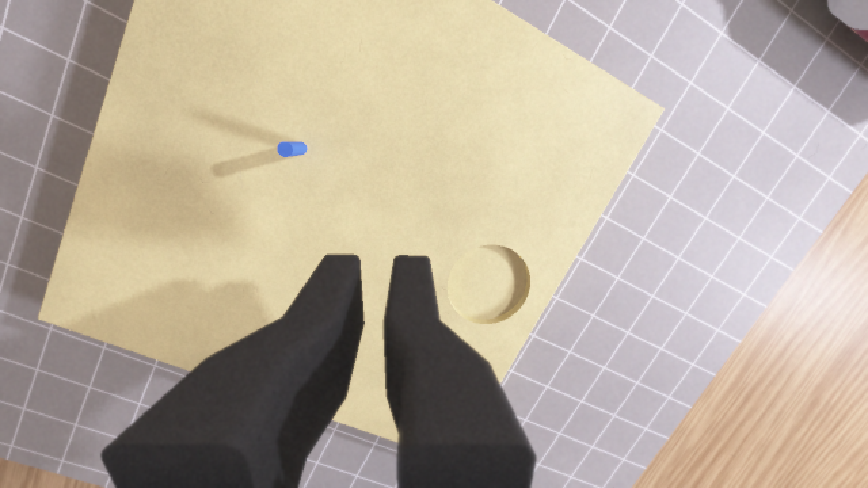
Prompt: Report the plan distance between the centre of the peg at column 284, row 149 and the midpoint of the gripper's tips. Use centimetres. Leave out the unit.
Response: 4.7

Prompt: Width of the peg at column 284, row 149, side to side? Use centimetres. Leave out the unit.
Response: 0.5

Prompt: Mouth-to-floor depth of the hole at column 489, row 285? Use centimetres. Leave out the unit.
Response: 0.4

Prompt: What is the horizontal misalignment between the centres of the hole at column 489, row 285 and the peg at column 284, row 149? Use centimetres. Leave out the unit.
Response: 8.6

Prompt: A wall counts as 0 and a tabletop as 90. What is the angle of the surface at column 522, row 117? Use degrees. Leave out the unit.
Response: 90

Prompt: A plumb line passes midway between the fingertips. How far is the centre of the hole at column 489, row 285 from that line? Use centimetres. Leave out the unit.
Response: 4.3

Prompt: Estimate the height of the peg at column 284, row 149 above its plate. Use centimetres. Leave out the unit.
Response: 1.9

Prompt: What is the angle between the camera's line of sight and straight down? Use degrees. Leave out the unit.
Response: 16

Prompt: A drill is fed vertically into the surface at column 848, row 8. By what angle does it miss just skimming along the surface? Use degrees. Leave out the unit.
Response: 13

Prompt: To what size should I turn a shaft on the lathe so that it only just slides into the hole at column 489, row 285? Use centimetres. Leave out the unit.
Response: 3.3

